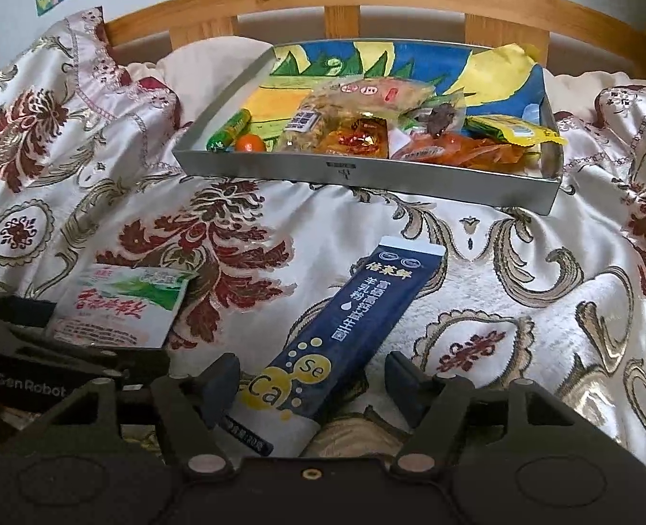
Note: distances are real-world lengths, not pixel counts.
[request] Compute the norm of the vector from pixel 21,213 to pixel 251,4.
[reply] about 15.8 inches
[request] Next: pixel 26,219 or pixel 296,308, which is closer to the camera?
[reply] pixel 296,308
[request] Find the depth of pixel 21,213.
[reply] about 9.7 inches
